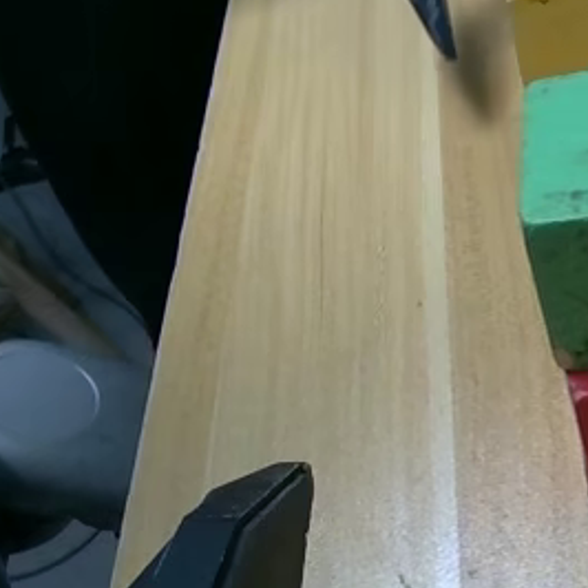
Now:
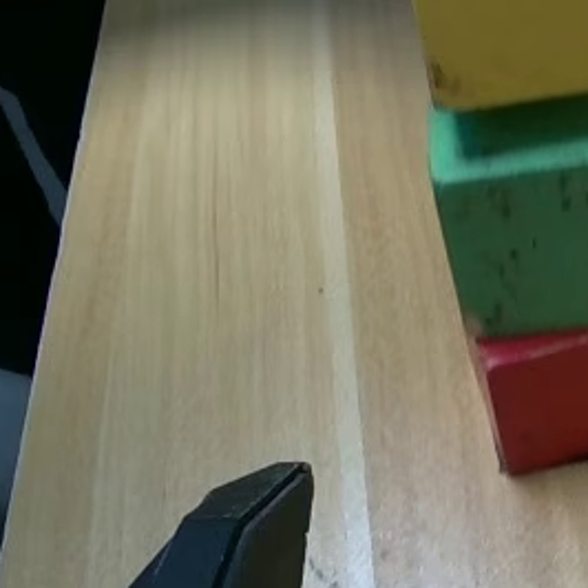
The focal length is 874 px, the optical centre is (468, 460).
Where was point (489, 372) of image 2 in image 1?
[578, 403]
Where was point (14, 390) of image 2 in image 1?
[137, 385]
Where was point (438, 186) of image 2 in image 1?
[528, 228]
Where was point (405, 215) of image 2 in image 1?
[505, 229]
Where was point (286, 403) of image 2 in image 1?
[383, 417]
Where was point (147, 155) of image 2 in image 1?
[259, 167]
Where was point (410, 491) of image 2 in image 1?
[498, 511]
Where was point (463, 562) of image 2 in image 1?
[547, 585]
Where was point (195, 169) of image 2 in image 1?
[304, 180]
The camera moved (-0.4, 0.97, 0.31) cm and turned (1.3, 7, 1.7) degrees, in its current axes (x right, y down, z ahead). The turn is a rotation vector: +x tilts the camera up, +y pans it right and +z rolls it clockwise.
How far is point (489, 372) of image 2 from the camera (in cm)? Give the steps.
Match in image 1: (578, 403)
Lens distortion: small
Without the rotation = (578, 403) rotated by (-1.3, -7, -1.7) degrees = (469, 422)
Parallax in y = 422 - 372 = 50 px
Pixels from centre = 422 - 460 = -38 px
Depth = (focal length × move down - pixels from centre × move ahead) / parallax = (874 × 0.97 - (-38) × 0.31) / 50 = (847.78 - (-11.78)) / 50 = 859.56 / 50 = 17.2 cm
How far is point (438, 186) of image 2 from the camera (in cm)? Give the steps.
Match in image 1: (528, 228)
Lens distortion: small
Without the rotation = (528, 228) rotated by (-1.3, -7, -1.7) degrees = (414, 249)
Parallax in y = 249 - 186 = 63 px
Pixels from centre = 249 - 460 = -211 px
Depth = (focal length × move down - pixels from centre × move ahead) / parallax = (874 × 0.97 - (-211) × 0.31) / 63 = (847.78 - (-65.41)) / 63 = 913.19 / 63 = 14.5 cm
